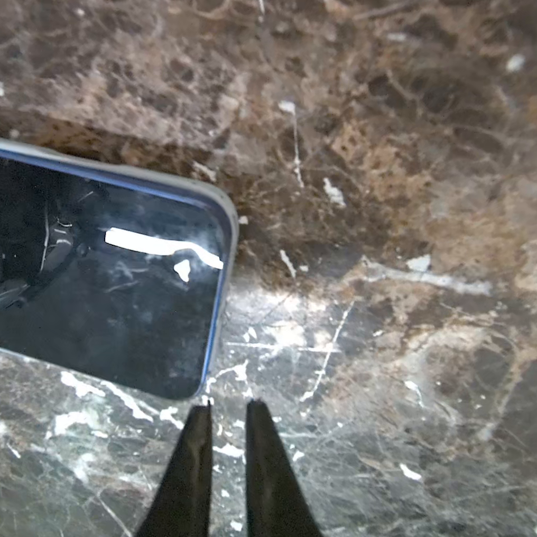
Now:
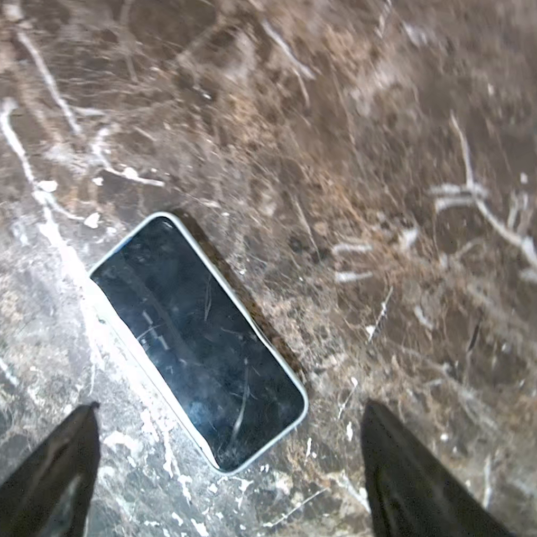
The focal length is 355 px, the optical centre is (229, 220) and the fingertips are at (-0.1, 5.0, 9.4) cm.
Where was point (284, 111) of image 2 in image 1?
out of view
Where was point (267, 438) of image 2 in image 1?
[206, 315]
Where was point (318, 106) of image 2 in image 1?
out of view
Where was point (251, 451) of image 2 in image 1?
[202, 333]
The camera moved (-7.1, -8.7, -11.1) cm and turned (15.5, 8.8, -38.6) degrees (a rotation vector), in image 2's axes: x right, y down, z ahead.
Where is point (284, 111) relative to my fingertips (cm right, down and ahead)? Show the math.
Match in image 1: out of view, so can't triangulate
Depth ≈ 23.1 cm
Right of the camera ≈ 3.6 cm
Down from the camera ≈ -6.6 cm
From the fingertips = (right, down, depth) − fingertips = (3.6, -6.6, 23.1) − (-0.1, 5.0, 9.4) = (3.7, -11.6, 13.7) cm
Between the fingers? no
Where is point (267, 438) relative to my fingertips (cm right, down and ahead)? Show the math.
Match in image 1: (206, 315)
Lens distortion: small
With the camera's turn undone = (206, 315) rotated by (-15.5, -8.8, 38.6) degrees = (51, 365)
Shift in x = 51 − 267 = -216 px
Pixels from centre = 51 − 229 = -178 px
Depth = (focal length × move right − pixels from centre × move ahead) / shift = (355 × (-7.1) − (-178) × (-11.1)) / (-216) = (-2520.5 − 1975.8) / (-216) = -4496.3 / (-216) = 20.8 cm
Right of the camera ≈ 2.3 cm
Down from the camera ≈ 12.0 cm
From the fingertips = (right, down, depth) − fingertips = (2.3, 12.0, 20.8) − (-0.1, 5.0, 9.4) = (2.4, 7.0, 11.4) cm
Between the fingers? no
